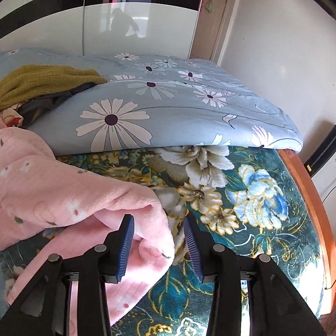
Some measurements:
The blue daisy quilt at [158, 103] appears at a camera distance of 17.0in.
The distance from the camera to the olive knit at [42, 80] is 11.9in.
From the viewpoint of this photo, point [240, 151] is 16.9in away.
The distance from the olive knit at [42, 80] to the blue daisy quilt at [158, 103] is 14.5in.
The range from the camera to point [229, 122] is 16.3in.
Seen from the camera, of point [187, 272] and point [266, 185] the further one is point [266, 185].
